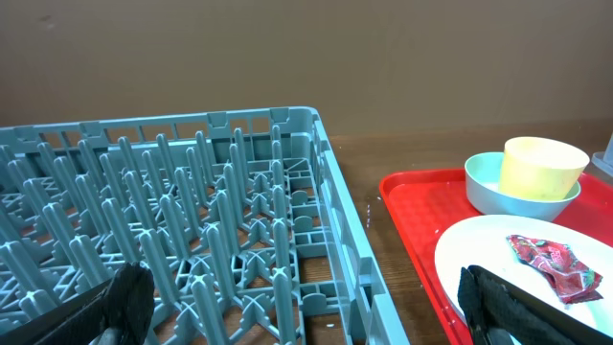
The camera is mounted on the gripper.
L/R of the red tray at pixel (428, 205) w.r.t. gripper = right
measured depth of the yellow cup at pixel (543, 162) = 33.5 cm
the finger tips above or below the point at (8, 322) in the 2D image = above
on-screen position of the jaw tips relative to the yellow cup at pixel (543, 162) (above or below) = below
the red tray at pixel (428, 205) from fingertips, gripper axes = right: 15.9 cm / down: 14.4 cm / forward: 27.6 cm
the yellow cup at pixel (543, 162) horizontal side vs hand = right
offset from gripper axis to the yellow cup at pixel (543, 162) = right: 25.8 cm / down: 6.5 cm
